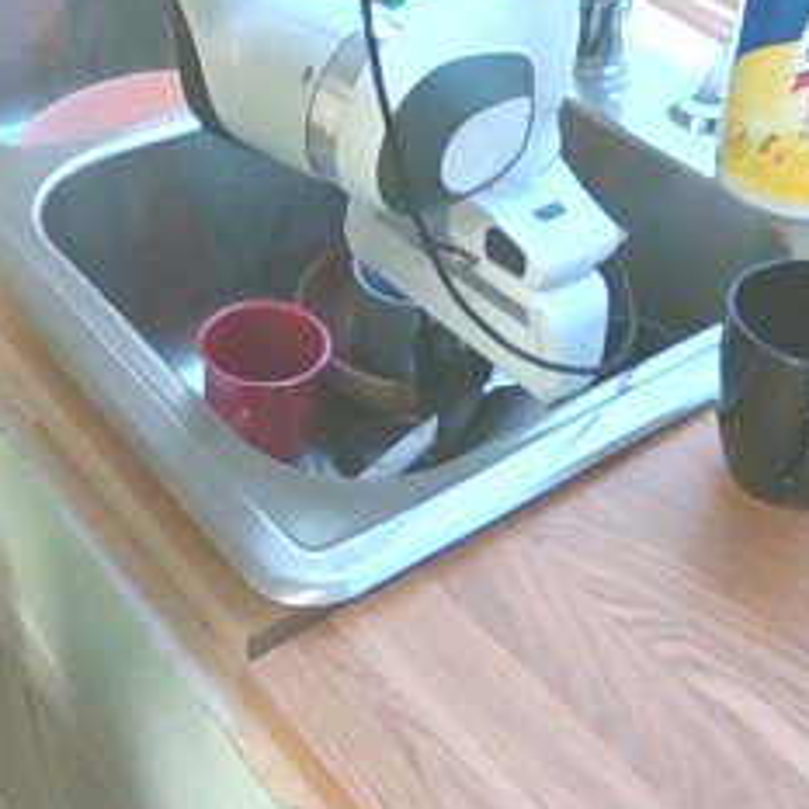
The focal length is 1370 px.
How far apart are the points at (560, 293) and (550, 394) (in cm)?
6.3
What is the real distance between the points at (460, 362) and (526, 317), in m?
0.09
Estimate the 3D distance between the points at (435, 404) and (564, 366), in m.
0.14
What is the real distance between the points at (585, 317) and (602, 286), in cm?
2.1
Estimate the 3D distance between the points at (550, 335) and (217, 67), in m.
0.23
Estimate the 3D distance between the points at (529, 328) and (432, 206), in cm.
13.3
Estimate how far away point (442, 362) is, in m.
0.87
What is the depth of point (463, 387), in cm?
86.5
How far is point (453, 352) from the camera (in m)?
0.85
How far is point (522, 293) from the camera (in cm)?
75.3
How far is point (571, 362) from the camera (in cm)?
76.8
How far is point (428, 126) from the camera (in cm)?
64.2
